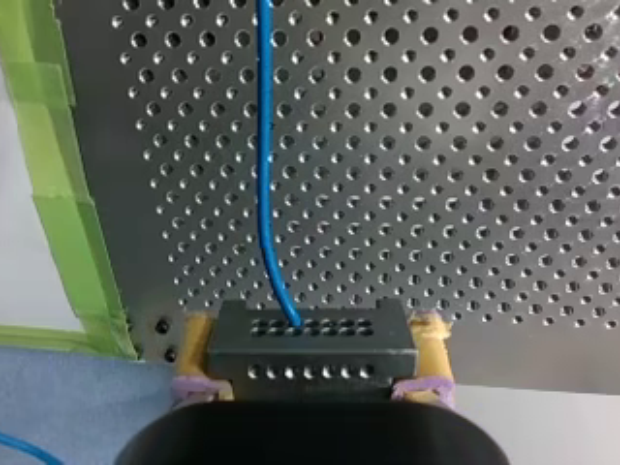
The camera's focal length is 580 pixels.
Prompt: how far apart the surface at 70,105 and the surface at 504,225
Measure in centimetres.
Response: 27.6cm.

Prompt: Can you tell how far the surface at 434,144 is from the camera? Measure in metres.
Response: 0.338m.

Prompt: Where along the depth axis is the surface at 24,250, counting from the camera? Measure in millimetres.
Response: 433mm.

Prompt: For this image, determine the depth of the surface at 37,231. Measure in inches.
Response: 16.5in.

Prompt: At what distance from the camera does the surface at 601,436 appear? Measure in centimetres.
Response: 45.1cm.

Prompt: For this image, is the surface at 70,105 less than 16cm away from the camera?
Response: Nope.

